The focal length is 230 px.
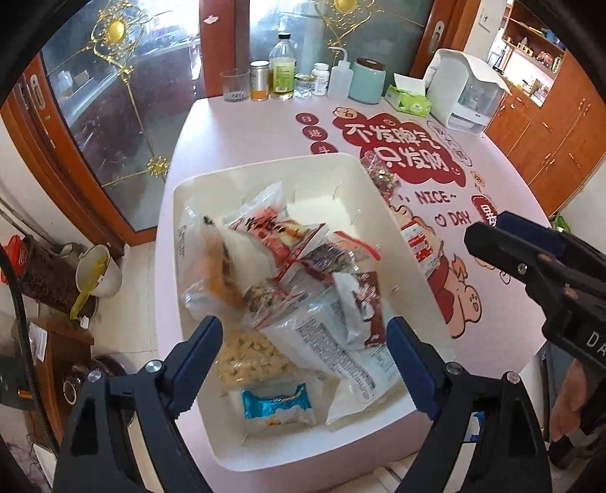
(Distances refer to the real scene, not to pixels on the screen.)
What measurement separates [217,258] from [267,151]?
28.3 centimetres

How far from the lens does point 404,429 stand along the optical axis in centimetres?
21.6

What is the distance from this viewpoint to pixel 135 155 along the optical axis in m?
0.65

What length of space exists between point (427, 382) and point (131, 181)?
1.07 metres

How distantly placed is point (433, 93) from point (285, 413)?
93.8 centimetres

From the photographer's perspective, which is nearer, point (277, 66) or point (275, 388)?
point (275, 388)

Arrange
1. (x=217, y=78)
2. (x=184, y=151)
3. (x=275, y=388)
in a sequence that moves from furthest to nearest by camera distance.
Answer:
(x=217, y=78) → (x=184, y=151) → (x=275, y=388)

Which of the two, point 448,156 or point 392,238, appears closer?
point 392,238

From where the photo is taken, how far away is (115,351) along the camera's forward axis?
2.632ft

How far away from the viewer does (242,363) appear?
217mm

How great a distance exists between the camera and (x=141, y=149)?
2.090ft

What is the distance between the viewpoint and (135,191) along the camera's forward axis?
2.592 ft

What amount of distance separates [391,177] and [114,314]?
1.31 metres

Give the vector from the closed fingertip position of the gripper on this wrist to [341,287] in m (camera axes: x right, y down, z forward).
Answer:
(0.040, -0.003, 0.101)

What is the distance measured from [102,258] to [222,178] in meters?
1.11

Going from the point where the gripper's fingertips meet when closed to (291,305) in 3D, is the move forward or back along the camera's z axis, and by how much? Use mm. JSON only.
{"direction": "forward", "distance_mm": 103}

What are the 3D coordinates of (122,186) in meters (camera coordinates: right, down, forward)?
(-0.759, -0.299, 0.737)

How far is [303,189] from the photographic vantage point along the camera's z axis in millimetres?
335

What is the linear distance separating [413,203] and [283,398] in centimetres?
38.1

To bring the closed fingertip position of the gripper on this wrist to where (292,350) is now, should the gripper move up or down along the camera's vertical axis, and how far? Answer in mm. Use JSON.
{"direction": "down", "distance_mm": 54}

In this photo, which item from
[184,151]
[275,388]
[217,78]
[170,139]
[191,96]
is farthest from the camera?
[170,139]

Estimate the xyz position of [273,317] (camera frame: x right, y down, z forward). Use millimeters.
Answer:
(-28, 61, 227)

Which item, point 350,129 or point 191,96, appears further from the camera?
point 191,96

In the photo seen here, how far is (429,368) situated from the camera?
7.0cm

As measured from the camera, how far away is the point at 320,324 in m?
0.22

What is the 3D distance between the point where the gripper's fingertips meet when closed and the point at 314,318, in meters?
0.10

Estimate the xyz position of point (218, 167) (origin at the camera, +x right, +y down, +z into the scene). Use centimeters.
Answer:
(-15.2, -16.2, 38.5)
